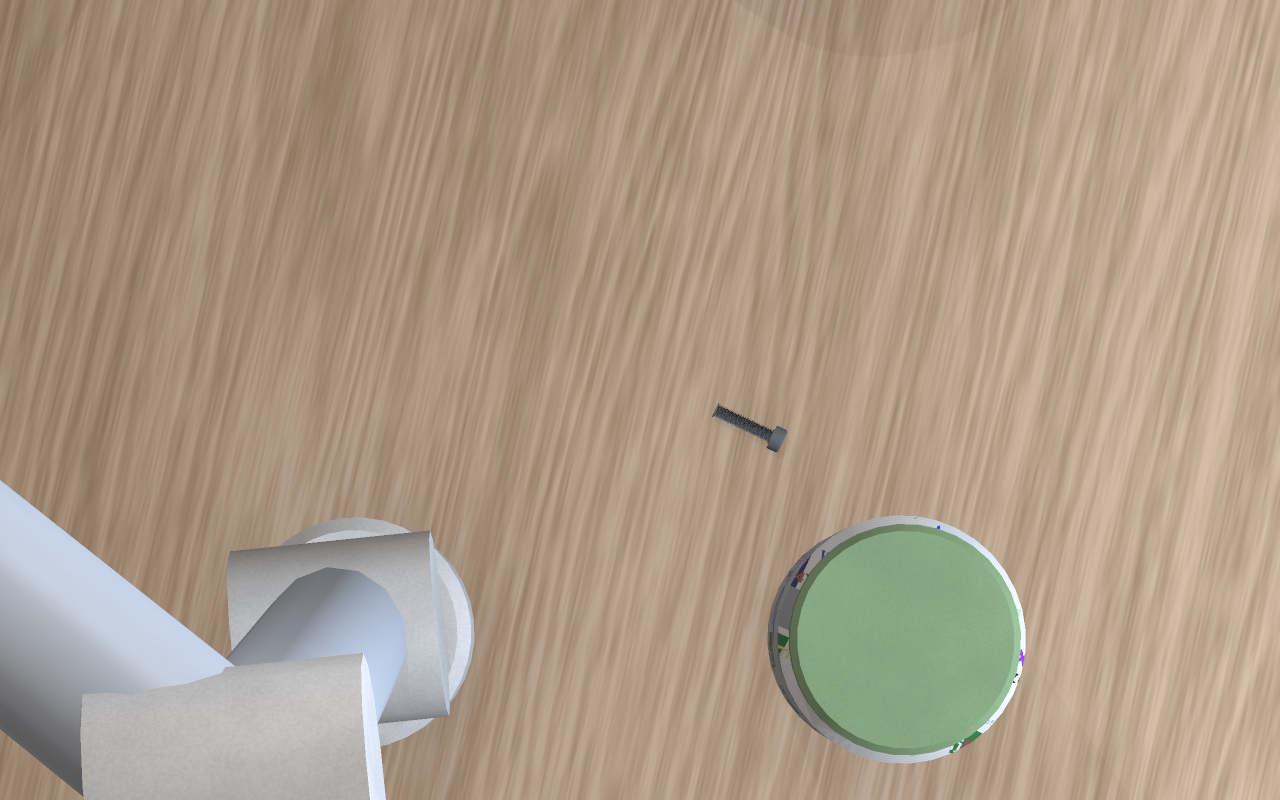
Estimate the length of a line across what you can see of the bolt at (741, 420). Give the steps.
True size ≈ 2.3 cm
Edges: (716, 408), (782, 441)
Size in pixels = √((782 − 716)² + (441 − 408)²) = 74 px
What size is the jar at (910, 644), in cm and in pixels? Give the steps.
True size ≈ 7.3 cm
Edges: (789, 572), (1007, 702)
Size in pixels = √((1007 − 789)² + (702 − 572)²) = 254 px
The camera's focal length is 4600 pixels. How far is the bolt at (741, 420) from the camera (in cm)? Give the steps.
Depth = focal length × true size ÷ size in pixels = 4600 × 2.3 ÷ 74 = 143.0 cm
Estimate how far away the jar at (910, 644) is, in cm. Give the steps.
Depth = focal length × true size ÷ size in pixels = 4600 × 7.3 ÷ 254 = 132.2 cm
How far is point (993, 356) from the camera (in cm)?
143.5
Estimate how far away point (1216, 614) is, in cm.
143.1
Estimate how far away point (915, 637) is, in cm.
128.6
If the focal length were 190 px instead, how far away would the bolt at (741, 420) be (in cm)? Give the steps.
Depth = focal length × true size ÷ size in pixels = 190 × 2.3 ÷ 74 = 5.9 cm
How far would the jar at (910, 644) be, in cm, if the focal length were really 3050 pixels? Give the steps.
Depth = focal length × true size ÷ size in pixels = 3050 × 7.3 ÷ 254 = 87.7 cm
